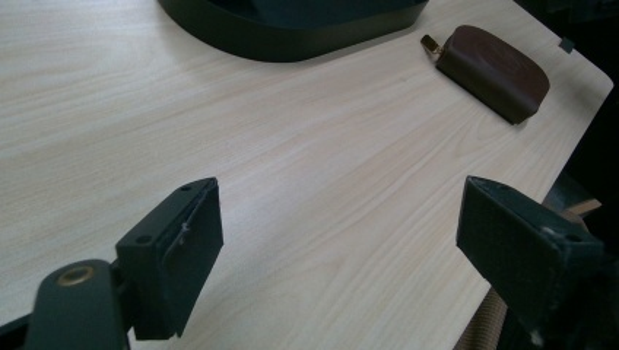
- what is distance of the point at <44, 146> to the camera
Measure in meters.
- 0.147 m
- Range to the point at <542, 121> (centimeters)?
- 32.6 cm
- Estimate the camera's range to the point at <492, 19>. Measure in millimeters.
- 441 mm
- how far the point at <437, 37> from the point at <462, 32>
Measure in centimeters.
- 3.7 cm
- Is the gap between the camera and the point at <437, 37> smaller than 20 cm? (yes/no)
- no
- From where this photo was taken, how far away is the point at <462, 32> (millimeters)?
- 314 mm
